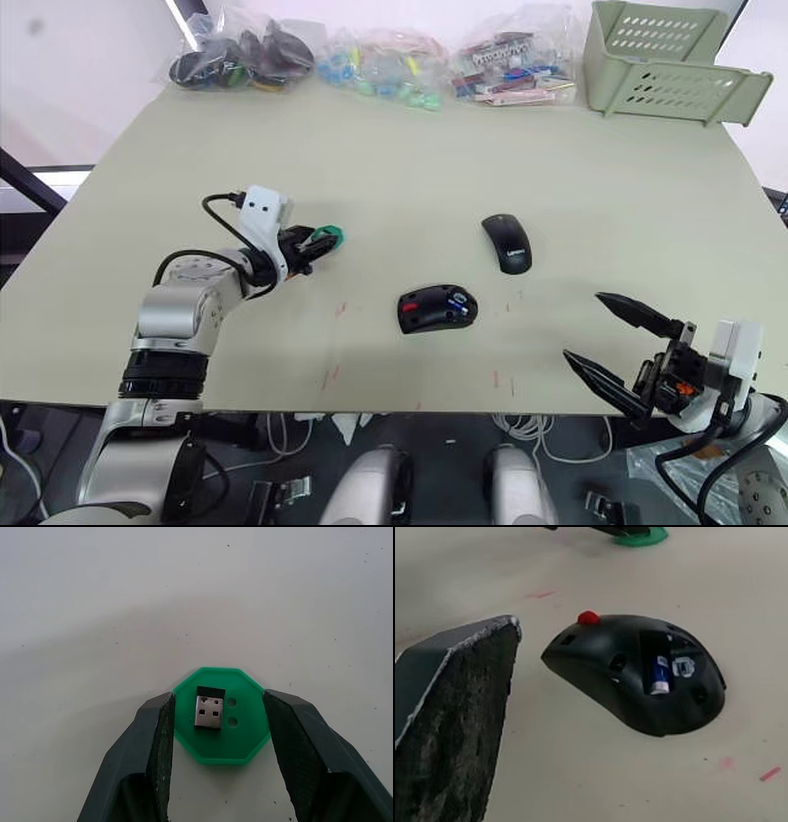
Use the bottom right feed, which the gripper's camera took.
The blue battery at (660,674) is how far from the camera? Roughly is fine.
268 mm.
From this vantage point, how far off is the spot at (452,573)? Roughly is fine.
419 mm.
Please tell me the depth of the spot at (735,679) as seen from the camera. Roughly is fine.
283 mm.
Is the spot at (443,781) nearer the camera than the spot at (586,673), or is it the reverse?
The spot at (443,781).
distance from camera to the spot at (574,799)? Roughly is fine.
228 mm.
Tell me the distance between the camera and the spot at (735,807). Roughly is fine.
215 mm.
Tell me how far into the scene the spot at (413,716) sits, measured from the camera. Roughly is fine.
66 mm.
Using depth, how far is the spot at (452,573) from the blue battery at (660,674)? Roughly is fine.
221 mm.
